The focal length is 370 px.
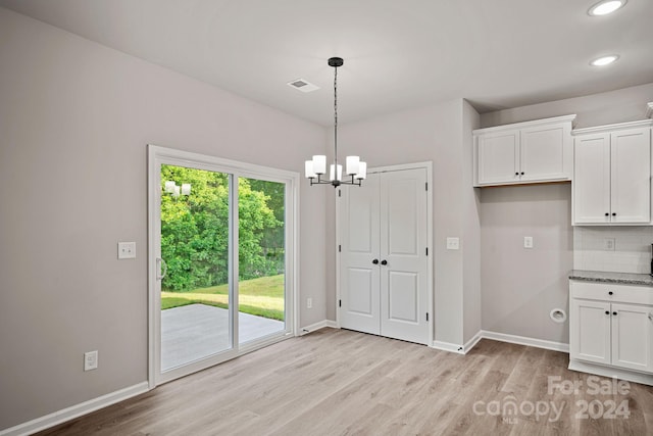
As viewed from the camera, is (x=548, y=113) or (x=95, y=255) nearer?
(x=95, y=255)

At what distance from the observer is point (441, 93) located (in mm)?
3965

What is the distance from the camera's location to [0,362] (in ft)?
7.81

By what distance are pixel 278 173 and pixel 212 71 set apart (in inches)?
55.0

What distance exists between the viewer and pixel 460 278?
4.11 meters

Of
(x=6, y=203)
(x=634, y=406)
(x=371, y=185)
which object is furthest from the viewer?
(x=371, y=185)

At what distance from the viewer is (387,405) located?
2893 mm

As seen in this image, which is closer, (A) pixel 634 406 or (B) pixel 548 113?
(A) pixel 634 406

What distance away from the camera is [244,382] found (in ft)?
10.9

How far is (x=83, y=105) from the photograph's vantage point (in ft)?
9.11

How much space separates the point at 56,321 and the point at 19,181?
0.99 meters

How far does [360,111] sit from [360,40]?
5.79ft

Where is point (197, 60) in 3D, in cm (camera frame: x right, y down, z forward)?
(-110, -134, 317)

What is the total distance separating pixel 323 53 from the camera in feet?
10.0

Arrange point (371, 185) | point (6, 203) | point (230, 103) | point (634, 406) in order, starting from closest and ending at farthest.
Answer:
point (6, 203) < point (634, 406) < point (230, 103) < point (371, 185)

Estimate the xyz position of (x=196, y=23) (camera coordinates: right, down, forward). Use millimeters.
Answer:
(-909, -1355, 2604)

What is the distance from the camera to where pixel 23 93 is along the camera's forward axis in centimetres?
250

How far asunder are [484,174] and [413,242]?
44.7 inches

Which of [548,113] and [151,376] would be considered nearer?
[151,376]

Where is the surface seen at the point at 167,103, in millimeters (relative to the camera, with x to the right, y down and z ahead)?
(-1419, -1022, 3332)

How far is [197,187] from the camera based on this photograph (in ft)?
11.9

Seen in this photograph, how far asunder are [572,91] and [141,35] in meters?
4.09

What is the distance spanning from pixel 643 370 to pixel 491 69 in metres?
2.92
